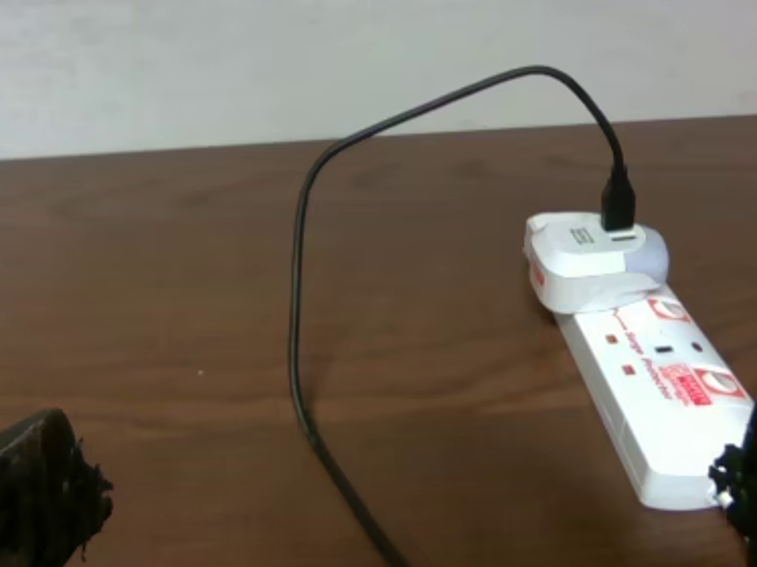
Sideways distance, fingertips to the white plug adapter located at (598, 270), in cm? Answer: 10.3 cm to the right
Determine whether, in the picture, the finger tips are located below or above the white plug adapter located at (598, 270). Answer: Below
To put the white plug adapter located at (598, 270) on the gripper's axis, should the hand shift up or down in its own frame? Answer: Down
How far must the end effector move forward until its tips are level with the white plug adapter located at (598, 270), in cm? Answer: Approximately 23.1 cm
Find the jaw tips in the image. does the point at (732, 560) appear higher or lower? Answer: Lower
